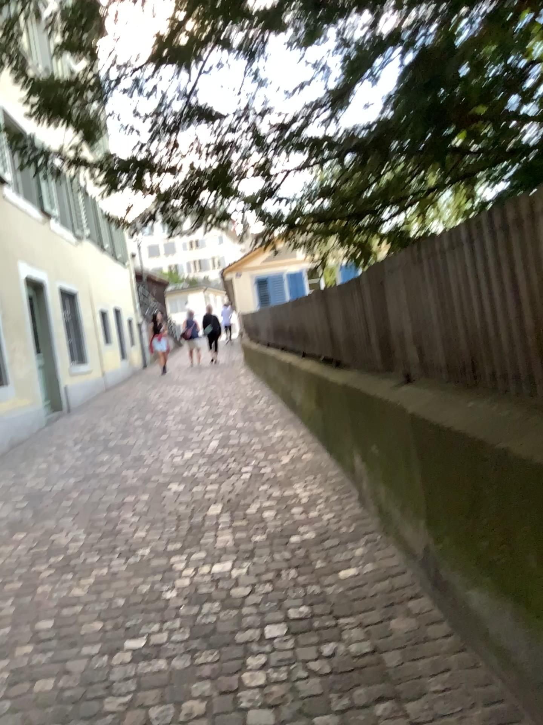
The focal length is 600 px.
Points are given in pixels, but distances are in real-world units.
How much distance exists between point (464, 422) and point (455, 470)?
0.63 ft

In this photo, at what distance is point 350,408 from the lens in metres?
3.71

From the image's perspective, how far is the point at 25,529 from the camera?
3928 millimetres

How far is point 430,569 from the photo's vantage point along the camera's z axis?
252 centimetres

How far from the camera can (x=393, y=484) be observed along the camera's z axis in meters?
2.94

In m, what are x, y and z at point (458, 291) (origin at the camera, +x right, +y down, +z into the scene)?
(0.68, -0.23, 2.19)

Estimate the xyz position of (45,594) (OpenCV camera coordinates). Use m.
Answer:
(-1.15, 1.22, 3.06)

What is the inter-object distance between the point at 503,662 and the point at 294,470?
105 inches

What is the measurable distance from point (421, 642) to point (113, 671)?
119 centimetres

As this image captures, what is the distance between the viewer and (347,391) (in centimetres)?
374

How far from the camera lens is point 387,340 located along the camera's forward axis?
314cm

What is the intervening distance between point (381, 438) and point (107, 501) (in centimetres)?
217

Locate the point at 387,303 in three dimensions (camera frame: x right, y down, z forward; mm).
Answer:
(601, -264, 3082)

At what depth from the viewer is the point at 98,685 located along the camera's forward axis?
220 centimetres

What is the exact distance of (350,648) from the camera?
7.77ft

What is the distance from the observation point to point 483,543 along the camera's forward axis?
189cm
